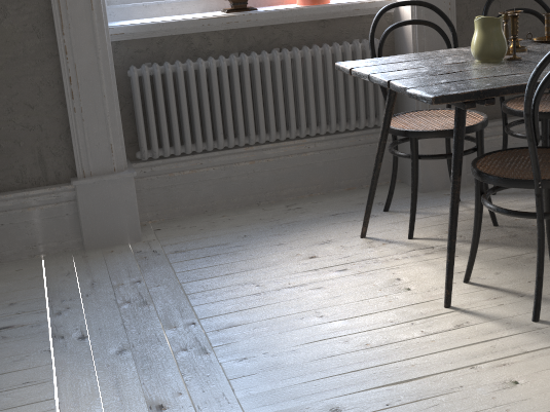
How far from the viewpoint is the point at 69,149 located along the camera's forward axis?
12.6 ft

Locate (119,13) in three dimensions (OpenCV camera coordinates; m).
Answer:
(-0.69, -0.86, 4.12)

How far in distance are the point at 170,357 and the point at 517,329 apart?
1.08 metres

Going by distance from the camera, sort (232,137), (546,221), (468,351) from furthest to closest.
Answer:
(232,137), (546,221), (468,351)

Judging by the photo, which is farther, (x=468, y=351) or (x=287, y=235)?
(x=287, y=235)

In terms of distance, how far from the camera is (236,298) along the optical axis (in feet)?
10.7

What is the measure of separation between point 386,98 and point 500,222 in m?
0.72

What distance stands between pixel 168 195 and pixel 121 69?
24.1 inches

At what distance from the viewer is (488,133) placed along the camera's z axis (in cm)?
431

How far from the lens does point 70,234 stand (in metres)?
3.93

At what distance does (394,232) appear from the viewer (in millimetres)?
3777

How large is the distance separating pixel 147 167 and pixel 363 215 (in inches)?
39.0

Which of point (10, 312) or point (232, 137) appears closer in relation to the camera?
point (10, 312)

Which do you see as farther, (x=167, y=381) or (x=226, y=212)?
(x=226, y=212)

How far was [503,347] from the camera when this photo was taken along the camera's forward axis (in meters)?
2.71

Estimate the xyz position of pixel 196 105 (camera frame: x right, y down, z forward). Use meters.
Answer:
(-0.34, -0.45, 4.05)

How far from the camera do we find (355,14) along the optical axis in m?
4.22

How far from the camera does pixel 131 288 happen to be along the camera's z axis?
3462 millimetres

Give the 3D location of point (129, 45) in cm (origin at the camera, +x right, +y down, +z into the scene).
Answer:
(-64, -70, 401)

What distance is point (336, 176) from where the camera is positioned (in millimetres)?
4417

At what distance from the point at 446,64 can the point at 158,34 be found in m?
1.35

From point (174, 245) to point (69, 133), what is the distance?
635 millimetres

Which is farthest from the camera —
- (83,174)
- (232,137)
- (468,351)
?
(232,137)
